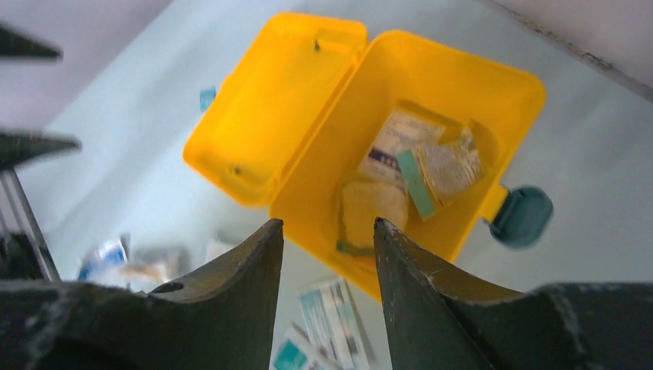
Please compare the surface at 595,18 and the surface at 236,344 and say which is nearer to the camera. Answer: surface at 236,344
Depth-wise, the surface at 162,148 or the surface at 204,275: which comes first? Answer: surface at 204,275
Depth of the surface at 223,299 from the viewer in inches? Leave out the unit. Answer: 2.6
